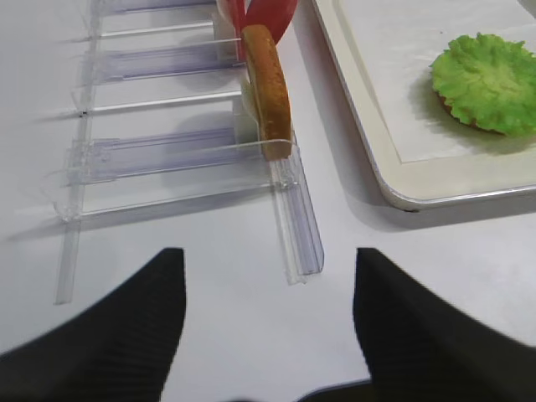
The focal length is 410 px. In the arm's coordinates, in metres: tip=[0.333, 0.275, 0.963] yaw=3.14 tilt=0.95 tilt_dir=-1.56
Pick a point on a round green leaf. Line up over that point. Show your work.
Round green leaf: pixel (490, 84)
Spot straight below the gripper: (274, 368)
Gap right in the image ≈ 0.188 m
Gap up in the image ≈ 0.217 m
Image right, in the arm's axes = (cos(yaw), sin(yaw)) = (cos(3.14), sin(3.14)) = (-1.000, 0.002)
Image up, in the arm's axes = (-sin(yaw), cos(yaw)) = (-0.002, -1.000)
Move = gap right × image right + gap up × image up = 0.188 × (-1.000, 0.002) + 0.217 × (-0.002, -1.000) = (-0.188, -0.217) m
Target = tip + move = (0.333, 0.275) + (-0.188, -0.217) = (0.145, 0.058) m
Length of the move = √((-0.188)² + (-0.217)²) = 0.287 m
Already lined up (within 0.02 m)? 0.287 ≥ 0.02, so no
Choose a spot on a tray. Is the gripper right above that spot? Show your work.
Tray: pixel (387, 165)
Spot straight below the gripper: (274, 368)
Gap right in the image ≈ 0.091 m
Gap up in the image ≈ 0.143 m
Image right, in the arm's axes = (cos(yaw), sin(yaw)) = (cos(3.14), sin(3.14)) = (-1.000, 0.002)
Image up, in the arm's axes = (-sin(yaw), cos(yaw)) = (-0.002, -1.000)
Move = gap right × image right + gap up × image up = 0.091 × (-1.000, 0.002) + 0.143 × (-0.002, -1.000) = (-0.091, -0.143) m
Target = tip + move = (0.333, 0.275) + (-0.091, -0.143) = (0.242, 0.132) m
Length of the move = √((-0.091)² + (-0.143)²) = 0.169 m
Lined up (within 0.02 m)? 0.169 ≥ 0.02, so no
